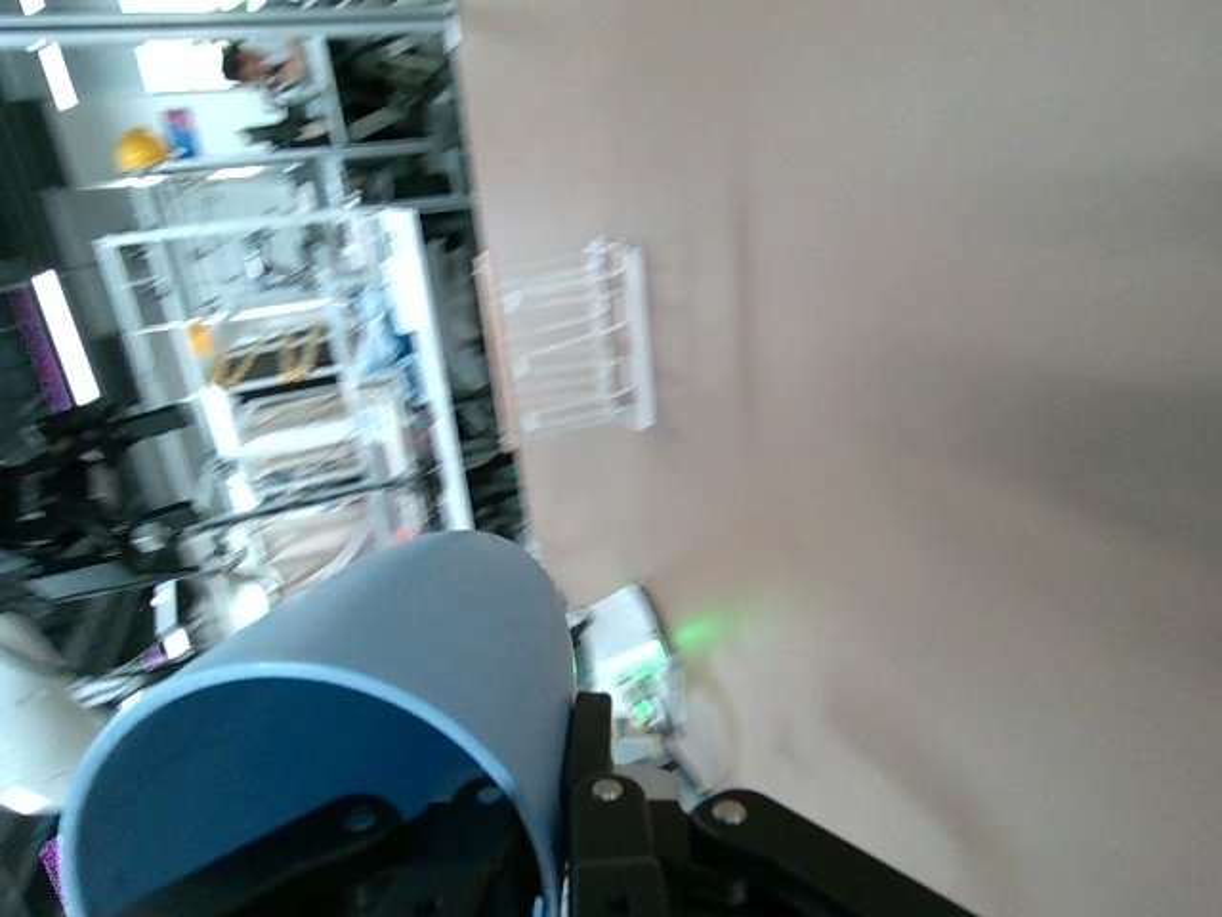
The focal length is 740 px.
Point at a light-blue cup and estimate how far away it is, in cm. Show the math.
Pixel: (417, 673)
Edge pixels: (106, 726), (565, 722)
Span in pixels = sqrt((565 - 106)**2 + (726 - 722)**2) = 459 px
Actual span ~ 7.3 cm
Depth = focal length * actual span / span in pixels = 740 * 7.3 / 459 = 11.8 cm
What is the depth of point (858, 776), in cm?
73.3
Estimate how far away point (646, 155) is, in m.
0.85
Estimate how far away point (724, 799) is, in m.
0.11
